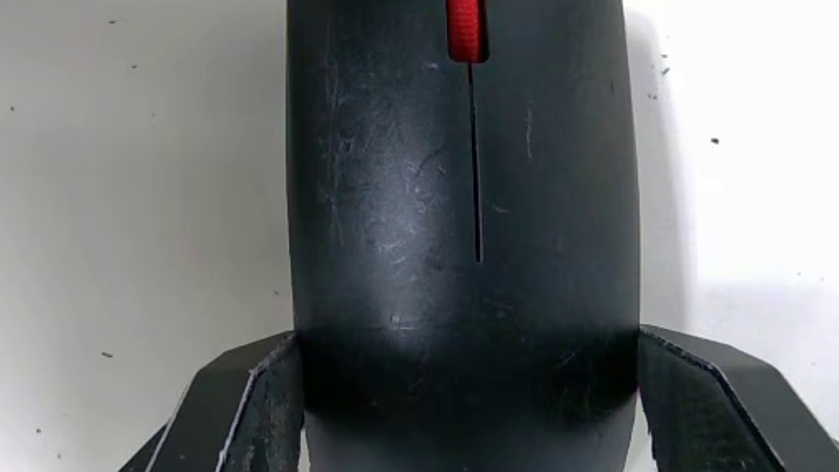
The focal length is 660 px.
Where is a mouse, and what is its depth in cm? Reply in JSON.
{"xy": [462, 170], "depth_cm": 9.4}
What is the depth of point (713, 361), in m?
0.08
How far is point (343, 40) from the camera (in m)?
0.10
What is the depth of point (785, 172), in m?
0.13
